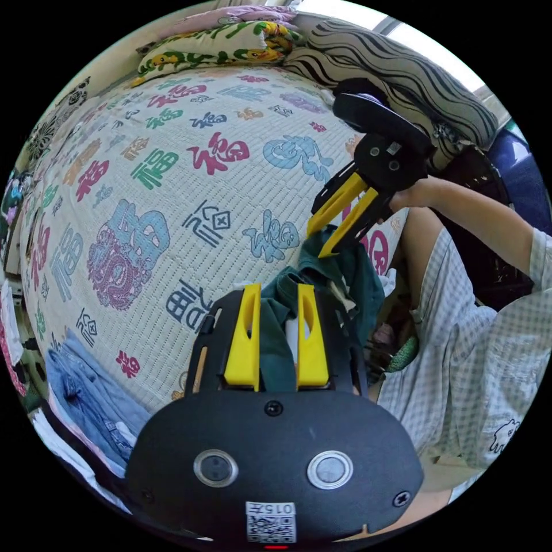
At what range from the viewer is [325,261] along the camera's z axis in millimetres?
222

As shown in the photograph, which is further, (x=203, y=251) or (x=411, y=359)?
(x=411, y=359)

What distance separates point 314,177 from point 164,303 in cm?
38.9

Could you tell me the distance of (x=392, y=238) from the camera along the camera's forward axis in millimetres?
348

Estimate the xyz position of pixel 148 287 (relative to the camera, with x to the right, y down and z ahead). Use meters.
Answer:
(-0.217, 0.008, 0.219)

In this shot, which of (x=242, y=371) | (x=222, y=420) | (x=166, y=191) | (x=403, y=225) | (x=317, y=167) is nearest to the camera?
(x=222, y=420)

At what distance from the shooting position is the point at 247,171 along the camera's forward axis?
0.275 meters

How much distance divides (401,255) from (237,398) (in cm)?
60.8

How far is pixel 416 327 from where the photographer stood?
375mm

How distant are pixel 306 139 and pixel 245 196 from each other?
0.263 m

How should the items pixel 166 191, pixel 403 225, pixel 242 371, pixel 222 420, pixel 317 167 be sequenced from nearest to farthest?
pixel 222 420, pixel 242 371, pixel 166 191, pixel 317 167, pixel 403 225

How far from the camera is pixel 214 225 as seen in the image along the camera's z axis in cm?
25.3

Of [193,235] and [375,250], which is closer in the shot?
[193,235]

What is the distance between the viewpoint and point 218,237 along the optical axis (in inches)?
9.95

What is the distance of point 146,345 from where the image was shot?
0.210 meters

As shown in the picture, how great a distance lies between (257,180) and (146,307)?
310mm

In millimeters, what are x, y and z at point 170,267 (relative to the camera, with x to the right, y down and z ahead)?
(-177, -24, 231)

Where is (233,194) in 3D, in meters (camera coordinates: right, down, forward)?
(-0.082, -0.161, 0.265)

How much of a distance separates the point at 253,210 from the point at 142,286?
0.775 feet

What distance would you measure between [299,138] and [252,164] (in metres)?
0.176

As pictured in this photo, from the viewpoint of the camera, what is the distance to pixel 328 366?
66mm

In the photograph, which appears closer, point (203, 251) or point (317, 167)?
point (203, 251)

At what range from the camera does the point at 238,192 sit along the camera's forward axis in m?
0.267
